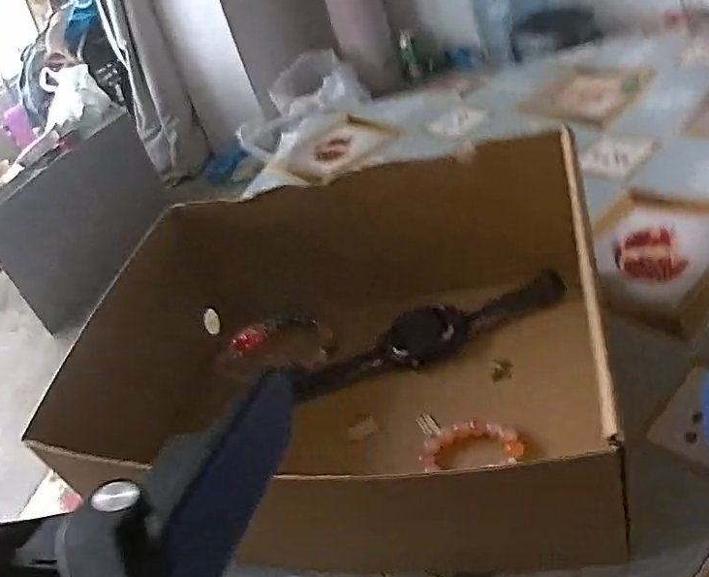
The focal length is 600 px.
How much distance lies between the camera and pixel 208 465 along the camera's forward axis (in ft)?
0.277

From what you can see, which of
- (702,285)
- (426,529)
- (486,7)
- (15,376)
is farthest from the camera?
(486,7)

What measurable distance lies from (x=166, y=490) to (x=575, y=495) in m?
0.137

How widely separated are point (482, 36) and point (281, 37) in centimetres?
70.7

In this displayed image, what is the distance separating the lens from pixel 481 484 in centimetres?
17.5

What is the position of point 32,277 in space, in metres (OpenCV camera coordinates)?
(-0.919, -0.001, 1.508)

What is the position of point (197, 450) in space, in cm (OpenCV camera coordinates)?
(-2.5, 2.5, 8.7)

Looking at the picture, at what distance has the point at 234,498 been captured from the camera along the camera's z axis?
9.0 centimetres

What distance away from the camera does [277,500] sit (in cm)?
21.2

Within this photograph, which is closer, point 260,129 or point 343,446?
point 343,446

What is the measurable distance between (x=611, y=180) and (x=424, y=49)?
5.965 ft

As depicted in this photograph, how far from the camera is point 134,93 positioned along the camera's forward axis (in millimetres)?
1796

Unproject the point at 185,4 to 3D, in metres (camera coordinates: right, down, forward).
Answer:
(-0.587, -0.873, 1.716)

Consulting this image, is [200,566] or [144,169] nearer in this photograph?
[200,566]

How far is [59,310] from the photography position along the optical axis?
5.228 ft

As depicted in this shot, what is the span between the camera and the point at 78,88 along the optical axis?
5.177ft

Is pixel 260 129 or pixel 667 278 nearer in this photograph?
pixel 667 278

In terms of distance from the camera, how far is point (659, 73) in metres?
0.507

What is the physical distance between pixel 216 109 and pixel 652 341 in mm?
1884

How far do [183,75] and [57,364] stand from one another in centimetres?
102.8

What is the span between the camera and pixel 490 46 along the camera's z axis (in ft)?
6.225

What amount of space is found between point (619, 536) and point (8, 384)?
1.705 meters

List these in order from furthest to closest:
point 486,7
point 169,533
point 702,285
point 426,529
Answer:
point 486,7 > point 702,285 > point 426,529 > point 169,533
